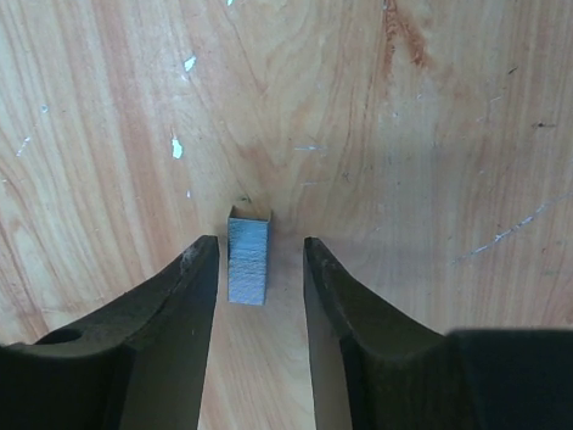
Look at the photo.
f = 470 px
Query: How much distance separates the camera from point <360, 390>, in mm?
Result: Roughly 54 mm.
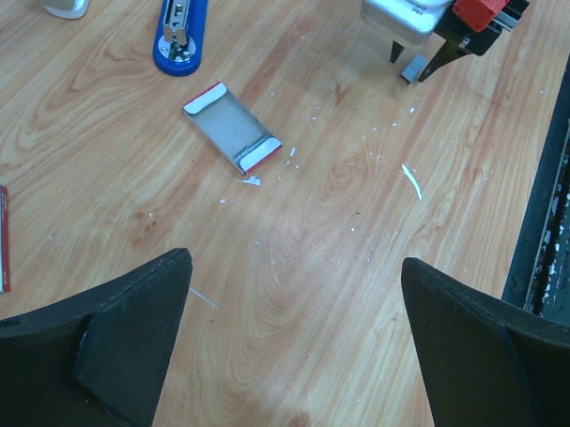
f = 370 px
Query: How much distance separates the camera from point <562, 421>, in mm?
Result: Roughly 59 mm.
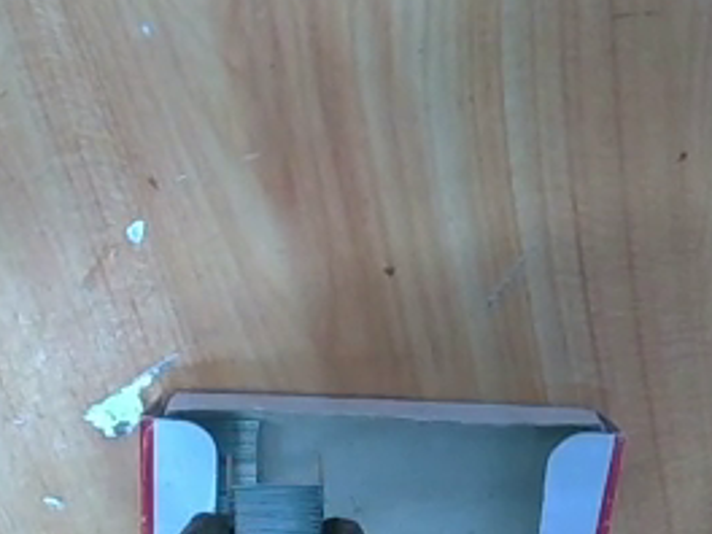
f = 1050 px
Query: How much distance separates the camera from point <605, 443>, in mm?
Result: Roughly 156 mm.
